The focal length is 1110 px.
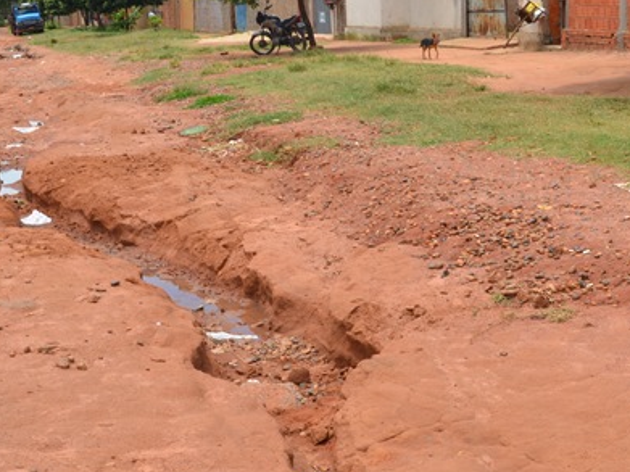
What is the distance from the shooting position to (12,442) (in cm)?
485

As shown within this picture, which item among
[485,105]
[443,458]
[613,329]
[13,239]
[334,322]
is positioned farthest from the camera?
[485,105]

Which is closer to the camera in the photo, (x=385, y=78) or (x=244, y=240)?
(x=244, y=240)

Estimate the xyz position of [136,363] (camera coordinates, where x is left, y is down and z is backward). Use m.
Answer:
(0.91, 0.65, -5.94)

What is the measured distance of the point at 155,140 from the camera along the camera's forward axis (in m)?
13.3

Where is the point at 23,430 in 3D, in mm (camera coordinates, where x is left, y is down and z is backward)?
(1230, 825, -4975)

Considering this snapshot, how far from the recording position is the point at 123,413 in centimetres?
522

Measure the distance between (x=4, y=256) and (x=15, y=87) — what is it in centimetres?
1558

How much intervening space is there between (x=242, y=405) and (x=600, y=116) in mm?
6806

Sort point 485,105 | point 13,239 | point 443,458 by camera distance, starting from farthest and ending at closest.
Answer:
point 485,105
point 13,239
point 443,458

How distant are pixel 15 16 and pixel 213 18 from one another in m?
12.8

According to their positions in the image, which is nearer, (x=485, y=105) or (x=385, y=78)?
(x=485, y=105)

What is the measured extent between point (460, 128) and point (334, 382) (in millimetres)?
5029

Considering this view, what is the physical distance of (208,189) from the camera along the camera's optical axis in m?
10.3

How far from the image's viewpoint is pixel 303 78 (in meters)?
17.4

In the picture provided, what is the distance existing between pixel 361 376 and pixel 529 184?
2908 millimetres

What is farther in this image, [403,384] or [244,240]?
[244,240]

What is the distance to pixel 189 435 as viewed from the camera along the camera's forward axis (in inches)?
198

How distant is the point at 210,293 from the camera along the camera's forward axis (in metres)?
8.33

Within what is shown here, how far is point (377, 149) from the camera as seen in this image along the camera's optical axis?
10.3 metres

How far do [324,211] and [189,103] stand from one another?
754 centimetres

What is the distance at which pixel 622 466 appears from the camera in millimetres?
4231

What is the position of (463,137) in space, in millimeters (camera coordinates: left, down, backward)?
(-1385, -919, -10302)
